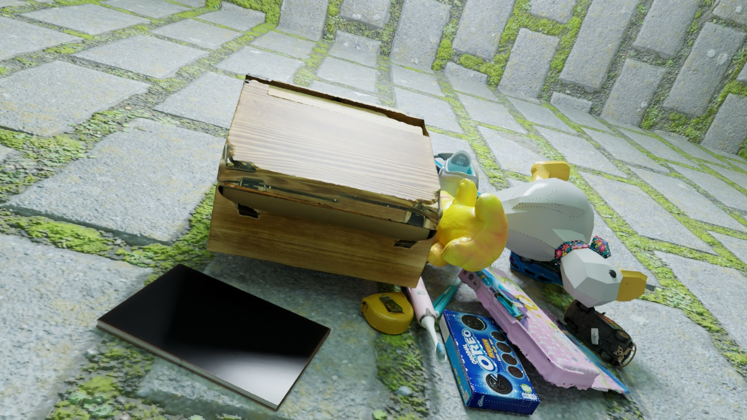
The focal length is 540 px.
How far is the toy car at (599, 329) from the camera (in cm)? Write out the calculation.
Edges: (568, 305), (632, 360)
True size ≈ 12.0 cm
Size in the image = sqrt((632 - 568)^2 + (360 - 305)^2) = 84 px
Distance = focal length * true size / size in the image = 540 * 12.0 / 84 = 77.1 cm
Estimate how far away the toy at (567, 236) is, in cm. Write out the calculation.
Edges: (534, 164), (630, 300)
True size ≈ 25.8 cm
Size in the image = sqrt((630 - 534)^2 + (300 - 164)^2) = 166 px
Distance = focal length * true size / size in the image = 540 * 25.8 / 166 = 83.9 cm
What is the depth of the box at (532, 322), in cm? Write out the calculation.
Edges: (462, 269), (594, 389)
True size ≈ 24.3 cm
Size in the image = sqrt((594 - 462)^2 + (389 - 269)^2) = 178 px
Distance = focal length * true size / size in the image = 540 * 24.3 / 178 = 73.7 cm
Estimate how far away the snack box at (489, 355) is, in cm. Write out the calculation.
Edges: (445, 310), (532, 413)
True size ≈ 16.4 cm
Size in the image = sqrt((532 - 445)^2 + (413 - 310)^2) = 135 px
Distance = focal length * true size / size in the image = 540 * 16.4 / 135 = 65.6 cm
